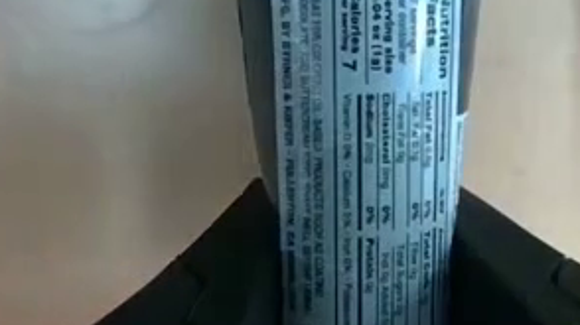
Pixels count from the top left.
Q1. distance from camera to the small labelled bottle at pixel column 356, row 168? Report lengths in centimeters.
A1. 7.6 centimetres.

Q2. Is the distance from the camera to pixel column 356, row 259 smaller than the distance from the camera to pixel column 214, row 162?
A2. Yes.

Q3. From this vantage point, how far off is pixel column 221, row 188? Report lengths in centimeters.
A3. 12.4 centimetres.

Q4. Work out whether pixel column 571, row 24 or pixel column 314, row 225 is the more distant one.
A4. Pixel column 571, row 24.

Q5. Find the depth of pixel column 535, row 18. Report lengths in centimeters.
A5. 12.1 centimetres.

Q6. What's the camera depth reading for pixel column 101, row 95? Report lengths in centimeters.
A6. 11.8 centimetres.

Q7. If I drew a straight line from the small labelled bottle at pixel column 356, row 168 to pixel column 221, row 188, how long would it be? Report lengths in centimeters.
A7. 5.2 centimetres.

